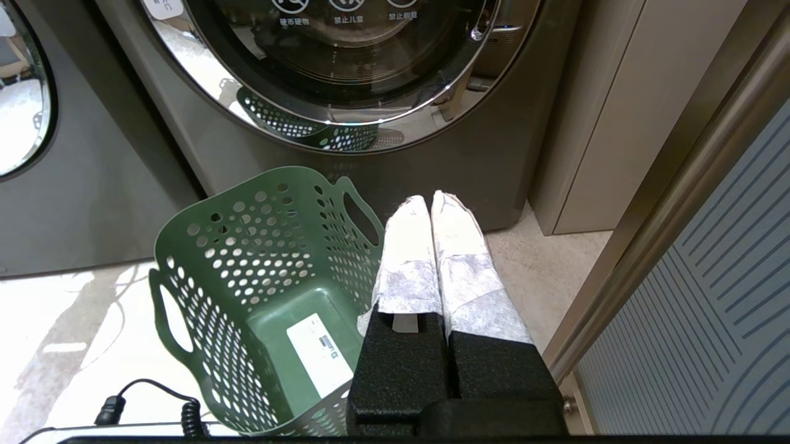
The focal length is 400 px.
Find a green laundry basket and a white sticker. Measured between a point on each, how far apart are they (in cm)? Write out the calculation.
Green laundry basket: at (267, 258), depth: about 74.1 cm
White sticker: at (319, 353), depth: about 74.5 cm
Offset across the image: about 20.2 cm
Depth offset = 74.5 - 74.1 = 0.4 cm
Distance = sqrt(offset across the image^2 + depth offset^2) = sqrt(20.2^2 + 0.4^2) = 20.2 cm
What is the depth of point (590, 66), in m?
0.61
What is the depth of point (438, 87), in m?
0.59
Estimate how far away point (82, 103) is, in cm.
61.3
